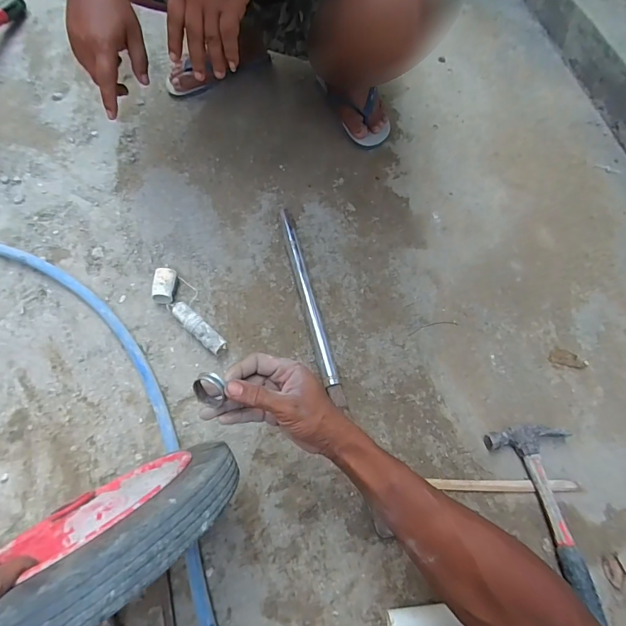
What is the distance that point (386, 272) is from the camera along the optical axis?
2.267 ft

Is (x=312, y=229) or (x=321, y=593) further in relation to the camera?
(x=312, y=229)

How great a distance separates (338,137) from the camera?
816 millimetres

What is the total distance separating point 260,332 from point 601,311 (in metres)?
0.56

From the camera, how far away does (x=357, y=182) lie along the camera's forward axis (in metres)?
0.77

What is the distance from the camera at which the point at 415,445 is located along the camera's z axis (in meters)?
0.56

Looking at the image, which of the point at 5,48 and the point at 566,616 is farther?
the point at 5,48

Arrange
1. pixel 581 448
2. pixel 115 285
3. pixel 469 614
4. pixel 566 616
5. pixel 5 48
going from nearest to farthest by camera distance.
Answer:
pixel 566 616 < pixel 469 614 < pixel 581 448 < pixel 115 285 < pixel 5 48

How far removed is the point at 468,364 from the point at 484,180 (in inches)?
15.46

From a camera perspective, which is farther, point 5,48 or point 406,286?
point 5,48

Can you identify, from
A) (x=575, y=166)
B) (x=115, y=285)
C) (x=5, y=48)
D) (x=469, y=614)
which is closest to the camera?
(x=469, y=614)

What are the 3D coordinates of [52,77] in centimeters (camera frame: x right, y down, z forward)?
(-56.8, -51.3, 86.9)

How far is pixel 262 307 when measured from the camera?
654mm

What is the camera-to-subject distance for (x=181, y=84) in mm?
848

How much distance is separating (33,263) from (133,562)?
22.08 inches

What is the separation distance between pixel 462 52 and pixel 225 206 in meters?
0.69

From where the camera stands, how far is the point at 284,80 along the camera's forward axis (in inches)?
35.40

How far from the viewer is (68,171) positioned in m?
0.77

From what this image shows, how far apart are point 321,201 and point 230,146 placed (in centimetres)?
22.9

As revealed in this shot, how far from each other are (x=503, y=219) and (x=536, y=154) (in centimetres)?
20.3

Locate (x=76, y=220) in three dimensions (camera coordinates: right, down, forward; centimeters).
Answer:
(-42.4, -16.6, 71.4)

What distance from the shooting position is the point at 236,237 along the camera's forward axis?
0.71 metres

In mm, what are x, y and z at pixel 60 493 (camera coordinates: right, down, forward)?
(-331, 236, 523)
